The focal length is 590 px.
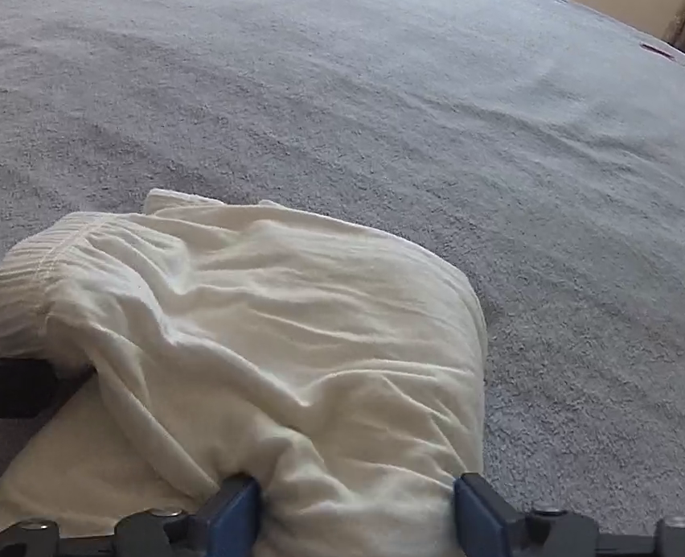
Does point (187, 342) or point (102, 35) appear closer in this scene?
point (187, 342)

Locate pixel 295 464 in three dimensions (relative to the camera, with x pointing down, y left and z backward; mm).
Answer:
(39, 10, -123)

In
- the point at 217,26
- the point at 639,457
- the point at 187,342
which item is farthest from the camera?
the point at 217,26

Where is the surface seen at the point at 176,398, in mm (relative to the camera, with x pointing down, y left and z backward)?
(27, 38, -132)

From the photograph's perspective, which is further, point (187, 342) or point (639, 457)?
point (639, 457)

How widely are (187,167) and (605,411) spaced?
0.230m

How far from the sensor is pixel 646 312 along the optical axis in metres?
0.287

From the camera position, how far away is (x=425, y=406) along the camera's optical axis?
14.1 cm

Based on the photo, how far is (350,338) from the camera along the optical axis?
0.511 feet

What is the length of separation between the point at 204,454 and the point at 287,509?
2.2 cm

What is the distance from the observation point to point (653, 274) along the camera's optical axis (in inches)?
12.43

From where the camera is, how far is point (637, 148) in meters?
0.491

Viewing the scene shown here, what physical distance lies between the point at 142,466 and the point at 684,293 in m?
0.310

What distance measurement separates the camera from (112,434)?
12.9 centimetres

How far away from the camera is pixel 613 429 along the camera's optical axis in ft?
0.717

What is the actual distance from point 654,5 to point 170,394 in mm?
2419

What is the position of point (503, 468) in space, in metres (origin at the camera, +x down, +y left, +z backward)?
(0.065, -0.056, -0.194)

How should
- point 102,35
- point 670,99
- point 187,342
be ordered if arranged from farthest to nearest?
point 670,99
point 102,35
point 187,342

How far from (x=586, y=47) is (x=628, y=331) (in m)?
0.686

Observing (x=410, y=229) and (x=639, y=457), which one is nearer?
(x=639, y=457)

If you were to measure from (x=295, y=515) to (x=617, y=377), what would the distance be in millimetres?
184

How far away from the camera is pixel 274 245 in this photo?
186 millimetres

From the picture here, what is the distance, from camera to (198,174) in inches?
11.56
